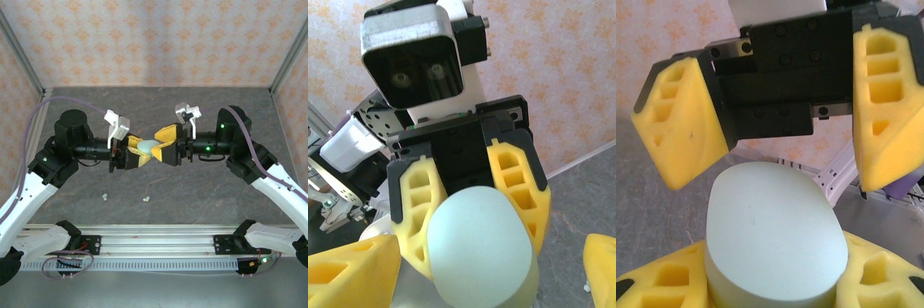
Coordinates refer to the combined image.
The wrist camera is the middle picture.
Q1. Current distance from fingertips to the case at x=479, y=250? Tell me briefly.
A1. Straight-line range from the fingertips to the case at x=479, y=250: 0.2 inches.

